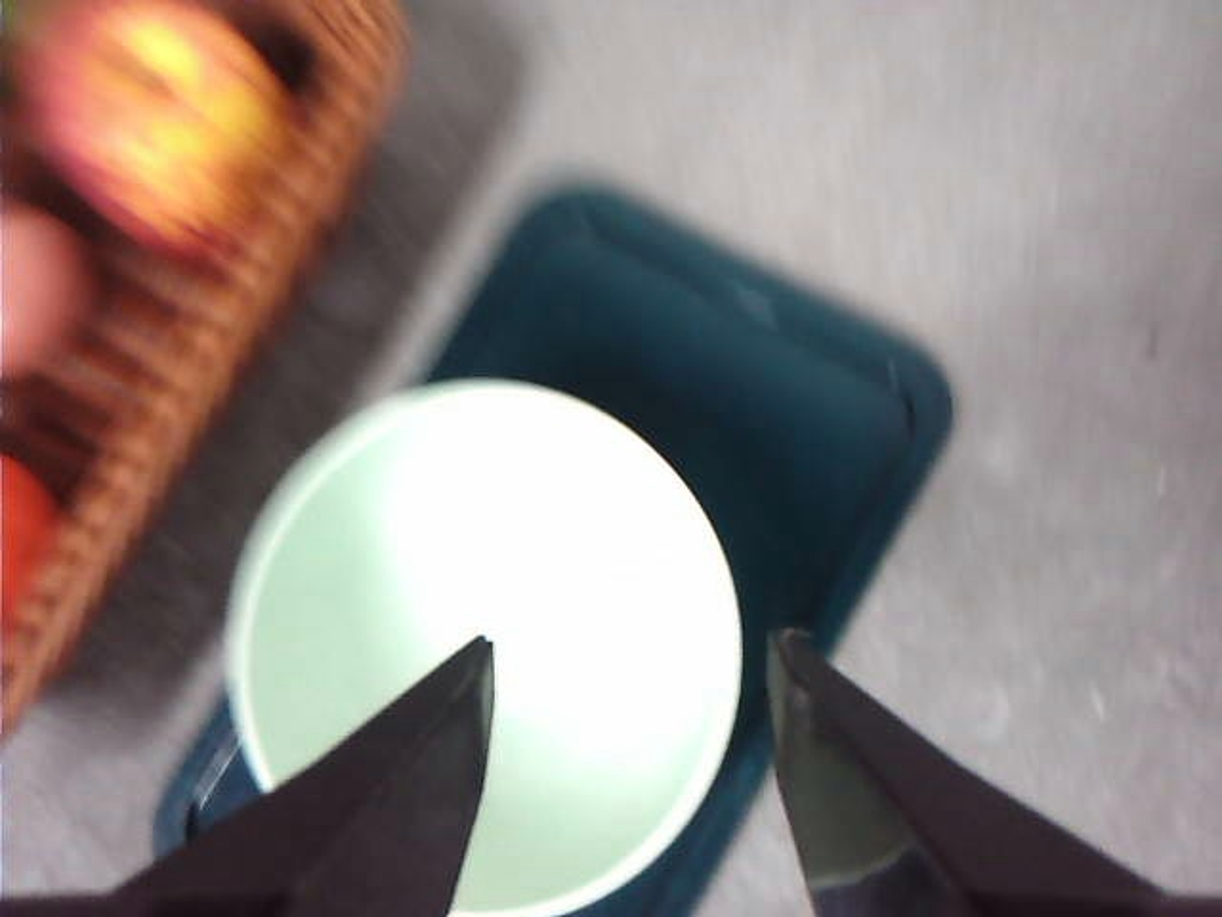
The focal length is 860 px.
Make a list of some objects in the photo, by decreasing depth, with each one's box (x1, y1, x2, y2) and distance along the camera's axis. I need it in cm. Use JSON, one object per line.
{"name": "brown wicker basket", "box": [2, 0, 407, 734], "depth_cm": 29.4}
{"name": "dark teal tray", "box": [155, 189, 951, 917], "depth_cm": 27.8}
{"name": "red tomato", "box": [0, 455, 57, 630], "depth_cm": 26.0}
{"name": "red yellow apple", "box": [23, 0, 288, 256], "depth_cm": 23.9}

